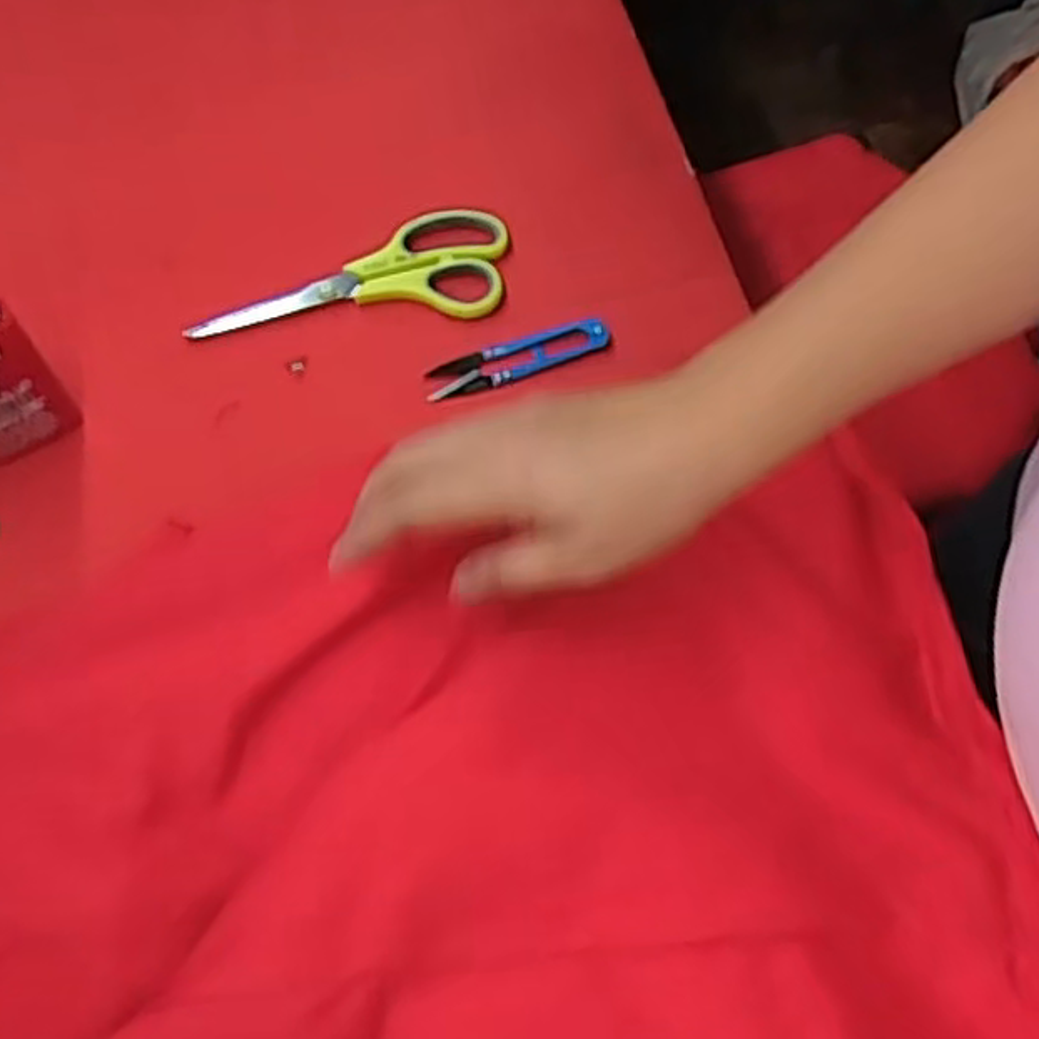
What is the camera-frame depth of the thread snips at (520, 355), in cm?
60.5
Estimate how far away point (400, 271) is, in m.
0.618
